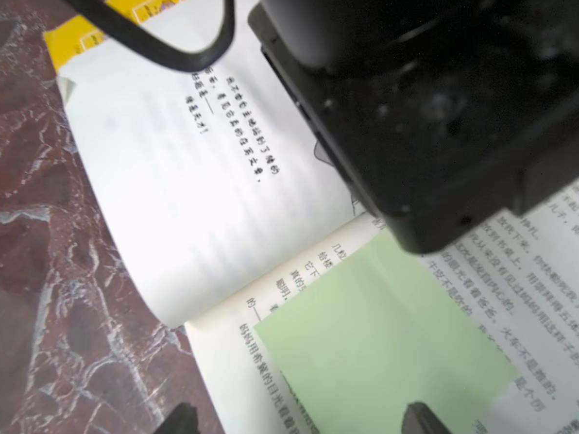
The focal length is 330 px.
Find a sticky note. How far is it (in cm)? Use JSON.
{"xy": [374, 343], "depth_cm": 14.5}
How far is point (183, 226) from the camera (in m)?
0.124
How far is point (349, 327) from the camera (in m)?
0.147
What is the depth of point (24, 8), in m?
0.231
